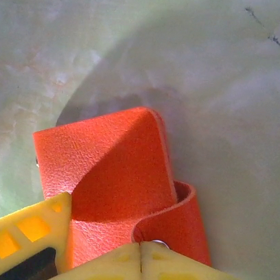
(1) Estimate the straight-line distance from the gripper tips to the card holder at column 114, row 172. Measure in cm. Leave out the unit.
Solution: 3.4
